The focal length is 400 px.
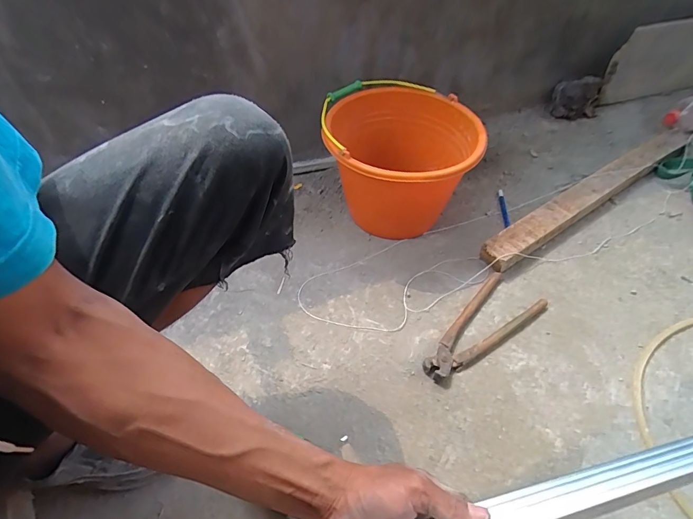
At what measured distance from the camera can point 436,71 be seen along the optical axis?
2.907ft

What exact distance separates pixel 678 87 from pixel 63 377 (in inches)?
59.41

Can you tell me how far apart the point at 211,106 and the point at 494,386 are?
521 millimetres

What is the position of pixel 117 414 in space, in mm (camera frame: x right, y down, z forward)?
(-152, 103, 267)

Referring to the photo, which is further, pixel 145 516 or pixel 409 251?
pixel 409 251

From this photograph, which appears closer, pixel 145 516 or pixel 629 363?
pixel 145 516

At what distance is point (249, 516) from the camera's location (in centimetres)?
49.0

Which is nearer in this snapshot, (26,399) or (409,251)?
(26,399)

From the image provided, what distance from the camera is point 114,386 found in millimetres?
269

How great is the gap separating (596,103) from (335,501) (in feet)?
3.669

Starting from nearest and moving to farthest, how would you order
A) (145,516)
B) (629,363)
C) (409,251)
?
(145,516) → (629,363) → (409,251)

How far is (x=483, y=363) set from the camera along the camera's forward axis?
24.10 inches

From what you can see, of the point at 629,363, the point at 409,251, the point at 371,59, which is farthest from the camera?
the point at 371,59

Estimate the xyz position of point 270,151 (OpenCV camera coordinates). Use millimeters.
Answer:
(-64, -91, 338)

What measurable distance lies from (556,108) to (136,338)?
107.6 centimetres

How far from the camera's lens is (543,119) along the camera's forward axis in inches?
40.07

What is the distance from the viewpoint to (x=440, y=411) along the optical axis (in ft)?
1.881

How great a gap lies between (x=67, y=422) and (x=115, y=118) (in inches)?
26.05

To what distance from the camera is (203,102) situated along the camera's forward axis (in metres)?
0.334

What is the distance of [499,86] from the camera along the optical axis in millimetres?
988

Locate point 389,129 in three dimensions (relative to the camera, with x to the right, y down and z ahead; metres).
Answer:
(0.087, -0.264, 0.817)

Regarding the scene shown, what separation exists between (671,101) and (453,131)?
671 millimetres

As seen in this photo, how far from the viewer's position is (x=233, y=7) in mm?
720
